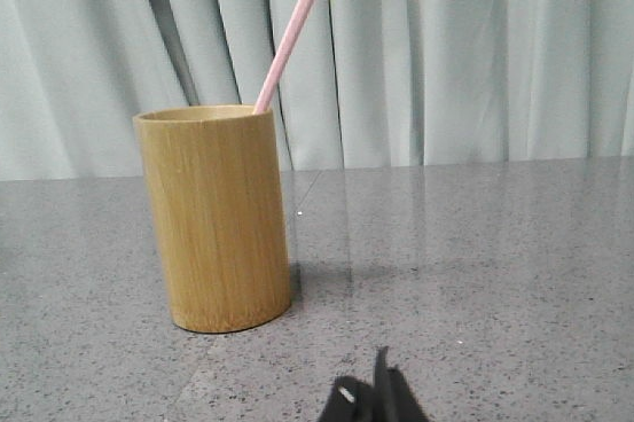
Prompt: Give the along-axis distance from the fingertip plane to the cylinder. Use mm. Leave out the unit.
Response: 217

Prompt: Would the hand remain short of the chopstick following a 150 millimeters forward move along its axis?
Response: yes

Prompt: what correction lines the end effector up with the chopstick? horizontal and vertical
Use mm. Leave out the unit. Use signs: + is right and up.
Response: [-48, +67]

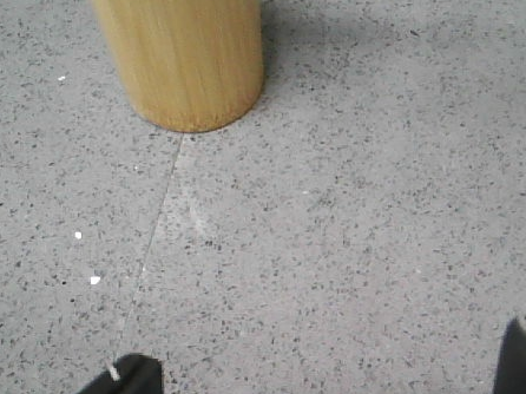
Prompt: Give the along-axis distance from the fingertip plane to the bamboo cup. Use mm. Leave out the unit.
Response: 182

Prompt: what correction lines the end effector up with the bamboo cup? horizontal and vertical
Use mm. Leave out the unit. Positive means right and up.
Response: [-66, +60]

